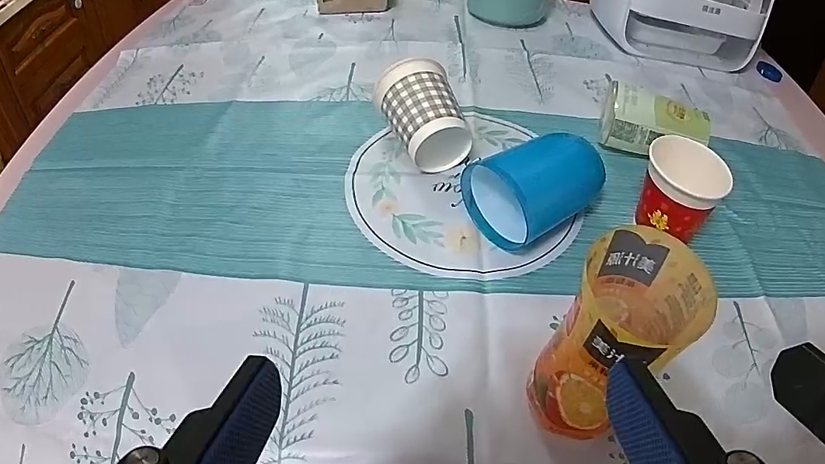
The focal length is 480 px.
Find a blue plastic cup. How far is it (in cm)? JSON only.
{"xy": [534, 189], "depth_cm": 32.3}
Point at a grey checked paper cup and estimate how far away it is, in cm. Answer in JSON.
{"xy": [423, 113], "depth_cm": 37.5}
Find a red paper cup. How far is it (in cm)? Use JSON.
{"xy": [682, 189], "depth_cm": 30.2}
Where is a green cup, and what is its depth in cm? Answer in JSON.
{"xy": [655, 119], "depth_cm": 39.9}
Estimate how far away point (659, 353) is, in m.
0.176
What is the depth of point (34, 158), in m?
0.404
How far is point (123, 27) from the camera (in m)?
1.419
